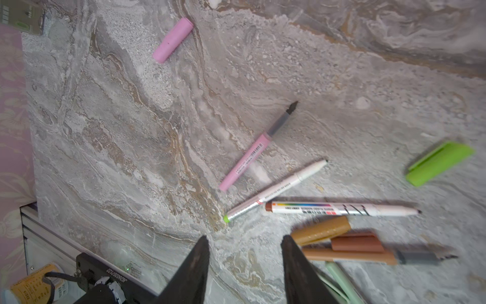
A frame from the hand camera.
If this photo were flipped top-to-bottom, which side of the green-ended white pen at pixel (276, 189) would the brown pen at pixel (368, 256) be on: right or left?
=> right
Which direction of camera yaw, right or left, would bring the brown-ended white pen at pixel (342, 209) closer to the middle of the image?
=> right
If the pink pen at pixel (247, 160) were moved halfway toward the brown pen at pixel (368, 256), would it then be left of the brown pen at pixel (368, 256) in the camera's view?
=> yes
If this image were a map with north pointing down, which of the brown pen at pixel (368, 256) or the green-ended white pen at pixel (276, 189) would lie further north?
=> the brown pen
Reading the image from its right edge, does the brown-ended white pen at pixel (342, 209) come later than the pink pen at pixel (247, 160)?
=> no
